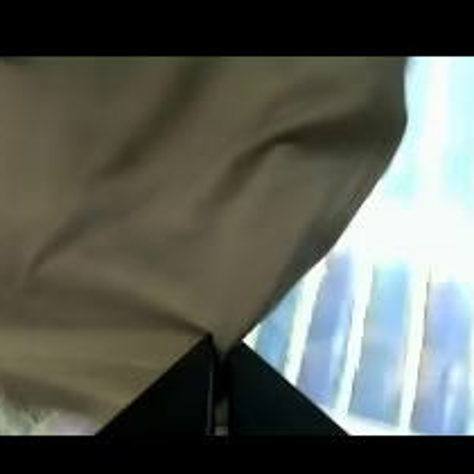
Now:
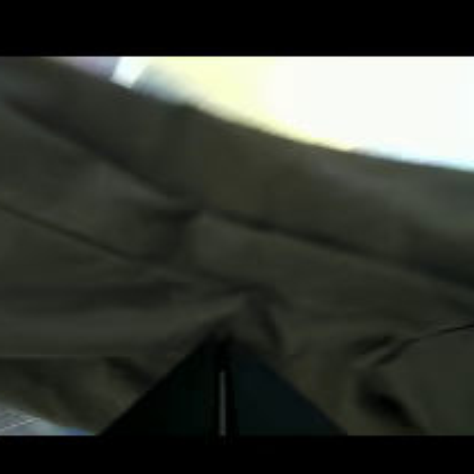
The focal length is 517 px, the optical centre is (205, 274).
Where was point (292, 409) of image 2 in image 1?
on the gripper
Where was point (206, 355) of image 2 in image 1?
on the gripper
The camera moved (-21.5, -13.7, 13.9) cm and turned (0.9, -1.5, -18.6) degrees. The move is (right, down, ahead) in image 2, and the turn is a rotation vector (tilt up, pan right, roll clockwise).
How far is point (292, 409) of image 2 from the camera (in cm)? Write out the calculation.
Same point in image 1: it moves with the camera, so can't triangulate
Depth ≈ 11.4 cm
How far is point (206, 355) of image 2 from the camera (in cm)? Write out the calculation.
Same point in image 1: it moves with the camera, so can't triangulate
Depth ≈ 14.7 cm
